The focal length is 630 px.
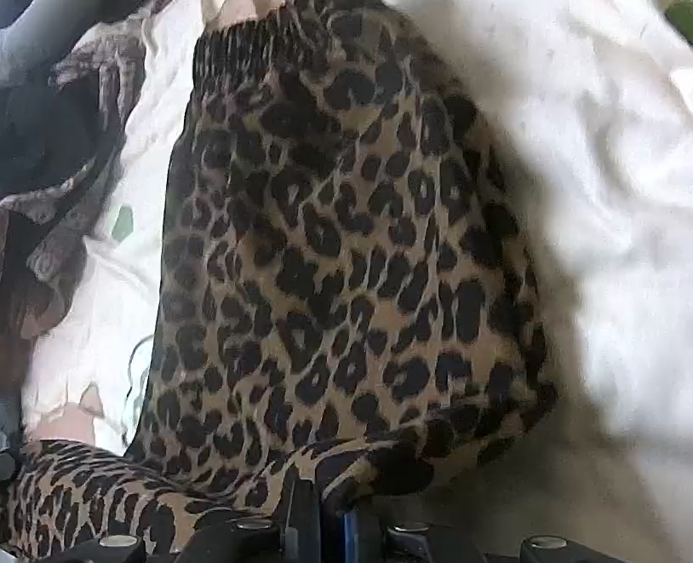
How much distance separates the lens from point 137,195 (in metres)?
0.570

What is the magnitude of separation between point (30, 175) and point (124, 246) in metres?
0.212

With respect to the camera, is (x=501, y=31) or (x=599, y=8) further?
(x=501, y=31)

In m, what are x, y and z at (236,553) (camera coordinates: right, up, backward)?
(-0.016, -0.038, -0.083)

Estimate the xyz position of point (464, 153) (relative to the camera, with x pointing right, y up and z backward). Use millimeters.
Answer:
(47, 52, -249)

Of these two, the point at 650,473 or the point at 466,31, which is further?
the point at 466,31

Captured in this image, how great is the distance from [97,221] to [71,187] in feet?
0.153

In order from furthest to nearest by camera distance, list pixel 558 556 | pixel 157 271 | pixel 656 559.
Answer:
1. pixel 157 271
2. pixel 656 559
3. pixel 558 556

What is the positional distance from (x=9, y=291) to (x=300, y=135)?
0.481m

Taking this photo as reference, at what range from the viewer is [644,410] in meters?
0.179

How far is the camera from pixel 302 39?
1.065ft

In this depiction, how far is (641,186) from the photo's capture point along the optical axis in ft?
0.662

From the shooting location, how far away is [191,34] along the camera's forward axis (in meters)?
0.570

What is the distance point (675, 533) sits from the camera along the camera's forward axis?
15.8 centimetres

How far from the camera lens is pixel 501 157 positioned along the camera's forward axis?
10.05 inches

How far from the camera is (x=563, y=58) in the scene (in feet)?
0.811

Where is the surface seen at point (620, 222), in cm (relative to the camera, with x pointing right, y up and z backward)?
(9.5, 2.2, -20.5)

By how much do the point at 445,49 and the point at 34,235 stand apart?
496 millimetres

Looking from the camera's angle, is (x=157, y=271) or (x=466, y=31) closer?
(x=466, y=31)

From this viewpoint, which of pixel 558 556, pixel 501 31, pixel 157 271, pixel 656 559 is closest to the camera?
pixel 558 556

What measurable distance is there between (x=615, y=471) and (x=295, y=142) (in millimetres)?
224

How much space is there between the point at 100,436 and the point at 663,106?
49.5cm

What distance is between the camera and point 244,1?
493 millimetres
